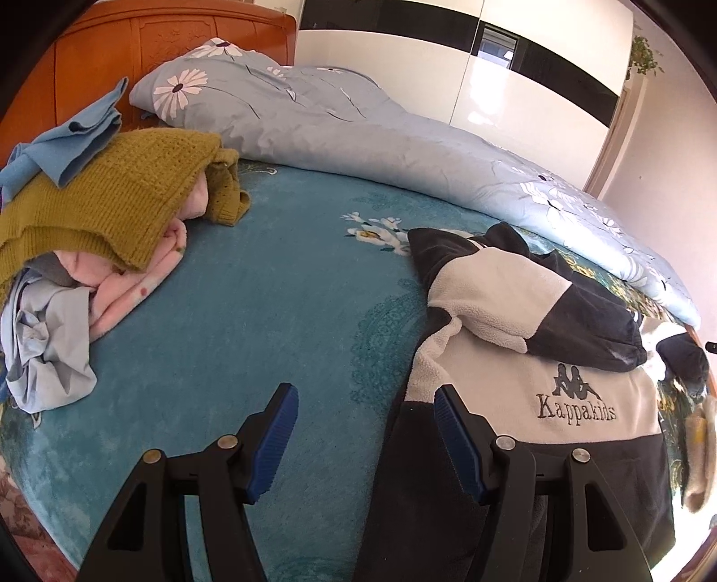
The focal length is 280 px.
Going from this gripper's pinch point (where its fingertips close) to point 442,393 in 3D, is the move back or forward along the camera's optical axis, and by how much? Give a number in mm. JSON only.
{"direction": "back", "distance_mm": 26}

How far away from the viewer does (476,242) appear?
320 millimetres

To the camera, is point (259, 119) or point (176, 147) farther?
point (259, 119)

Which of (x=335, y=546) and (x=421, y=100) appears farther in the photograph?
(x=421, y=100)

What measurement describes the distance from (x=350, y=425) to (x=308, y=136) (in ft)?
1.745

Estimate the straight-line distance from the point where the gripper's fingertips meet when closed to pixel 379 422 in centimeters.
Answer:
7.4

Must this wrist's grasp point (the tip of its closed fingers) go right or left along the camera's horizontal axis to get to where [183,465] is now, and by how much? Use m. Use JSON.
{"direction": "left", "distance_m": 0.056}

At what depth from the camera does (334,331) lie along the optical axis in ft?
0.787

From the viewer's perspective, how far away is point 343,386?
0.206 meters

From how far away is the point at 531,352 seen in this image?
23.5 centimetres

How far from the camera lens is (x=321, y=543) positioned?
125mm

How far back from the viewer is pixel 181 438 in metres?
0.149

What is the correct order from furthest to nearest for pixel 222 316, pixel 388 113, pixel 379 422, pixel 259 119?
pixel 388 113, pixel 259 119, pixel 222 316, pixel 379 422

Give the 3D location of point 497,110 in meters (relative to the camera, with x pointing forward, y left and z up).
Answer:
(1.156, -0.804, 1.228)

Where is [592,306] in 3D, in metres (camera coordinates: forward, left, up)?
(0.285, -0.321, 0.013)

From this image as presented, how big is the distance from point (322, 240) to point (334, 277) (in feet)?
0.234

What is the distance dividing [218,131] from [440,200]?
0.490 meters

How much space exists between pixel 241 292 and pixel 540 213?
0.542m

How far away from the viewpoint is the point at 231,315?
23.2 cm

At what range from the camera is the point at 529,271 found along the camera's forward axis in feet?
0.973

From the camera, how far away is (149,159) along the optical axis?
0.577ft

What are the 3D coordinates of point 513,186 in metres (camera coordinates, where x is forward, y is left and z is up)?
(0.484, -0.328, 0.281)

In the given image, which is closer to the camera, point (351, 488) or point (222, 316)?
point (351, 488)

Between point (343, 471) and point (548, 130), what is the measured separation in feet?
6.445

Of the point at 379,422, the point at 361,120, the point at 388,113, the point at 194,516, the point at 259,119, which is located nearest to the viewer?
the point at 194,516

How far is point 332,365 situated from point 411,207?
0.332 m

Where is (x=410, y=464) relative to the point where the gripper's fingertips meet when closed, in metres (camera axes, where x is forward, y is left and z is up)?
(0.022, -0.030, -0.058)
